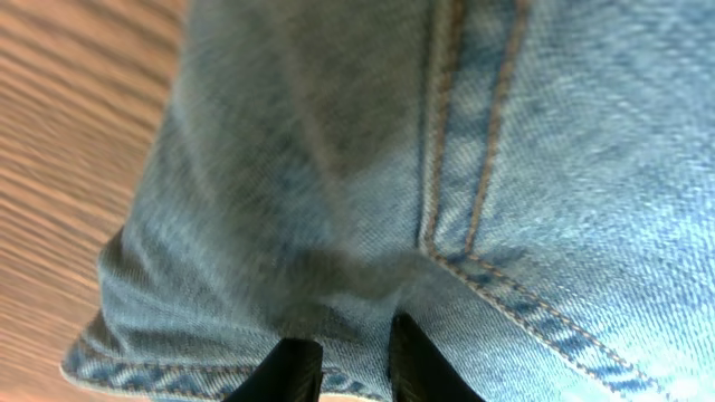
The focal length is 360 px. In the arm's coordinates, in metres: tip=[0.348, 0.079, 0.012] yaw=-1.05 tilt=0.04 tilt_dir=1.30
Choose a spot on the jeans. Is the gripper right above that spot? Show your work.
Jeans: at (432, 160)
Spot straight below the gripper: (355, 327)
Offset right in the picture ~ 0.017 m
Offset up in the picture ~ 0.047 m
Picture right, in the arm's axes = (cos(yaw), sin(yaw)) = (cos(-1.05), sin(-1.05)) = (0.498, -0.867)
Picture up, in the arm's axes = (-sin(yaw), cos(yaw)) = (0.867, 0.498)
Move = offset right * picture right + offset up * picture up = 0.017 * (0.498, -0.867) + 0.047 * (0.867, 0.498) = (0.049, 0.009) m
Goal = tip + move = (0.348, 0.079) + (0.049, 0.009) = (0.397, 0.088) m
Distance to move = sqrt(0.049**2 + 0.009**2) = 0.050 m
Lined up (within 0.02 m)? 0.050 >= 0.02, so no
